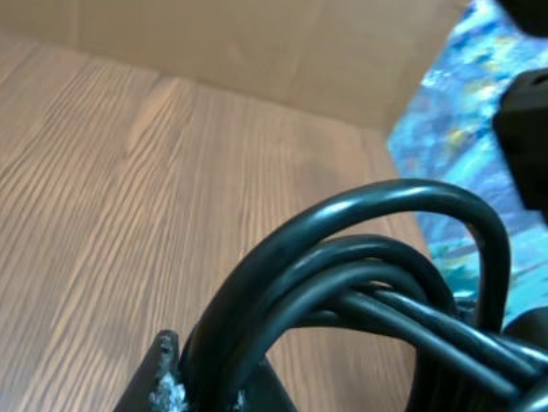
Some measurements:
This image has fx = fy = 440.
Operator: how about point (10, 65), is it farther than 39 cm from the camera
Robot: Yes.
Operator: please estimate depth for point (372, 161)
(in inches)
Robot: 30.0 in.
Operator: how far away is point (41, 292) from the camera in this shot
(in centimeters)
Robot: 38.1 cm.
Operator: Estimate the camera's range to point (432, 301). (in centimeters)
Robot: 9.9 cm.
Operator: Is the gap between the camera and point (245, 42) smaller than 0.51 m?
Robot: No.
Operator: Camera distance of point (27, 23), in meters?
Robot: 0.695 m.
